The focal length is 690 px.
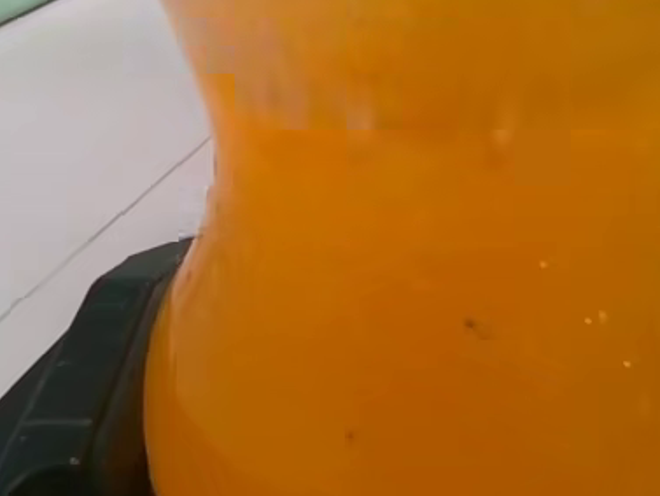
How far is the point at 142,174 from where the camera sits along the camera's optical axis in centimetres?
22.8

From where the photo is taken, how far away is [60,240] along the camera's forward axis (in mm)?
205

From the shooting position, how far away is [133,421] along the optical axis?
0.206 ft

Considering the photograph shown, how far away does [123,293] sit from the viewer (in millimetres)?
72

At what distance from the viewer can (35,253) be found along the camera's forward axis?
20.2 cm

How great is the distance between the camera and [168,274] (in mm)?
75

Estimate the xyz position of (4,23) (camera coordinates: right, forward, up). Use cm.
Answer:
(-16.4, 34.5, 11.3)

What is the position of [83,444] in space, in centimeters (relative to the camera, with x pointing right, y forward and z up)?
(-2.0, 5.7, -1.6)

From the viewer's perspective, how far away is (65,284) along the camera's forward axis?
0.19 m

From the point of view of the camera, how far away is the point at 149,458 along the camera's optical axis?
0.06 meters

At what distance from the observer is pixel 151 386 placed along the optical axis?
0.215ft

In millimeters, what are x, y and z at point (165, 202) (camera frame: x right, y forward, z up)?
(-51, 214, 14)
